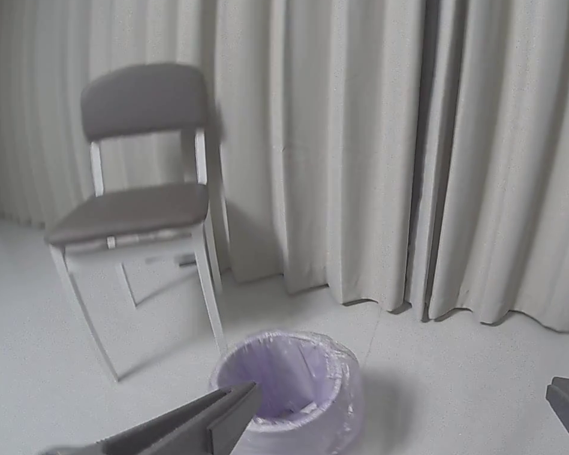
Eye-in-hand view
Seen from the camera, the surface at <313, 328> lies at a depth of 0.986 metres.
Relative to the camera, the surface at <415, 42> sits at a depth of 0.674 metres.
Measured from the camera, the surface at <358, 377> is 0.535 metres away.
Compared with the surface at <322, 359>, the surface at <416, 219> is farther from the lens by 0.294 metres.
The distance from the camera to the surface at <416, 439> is 0.567 metres.
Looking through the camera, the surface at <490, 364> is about 0.704 metres away.
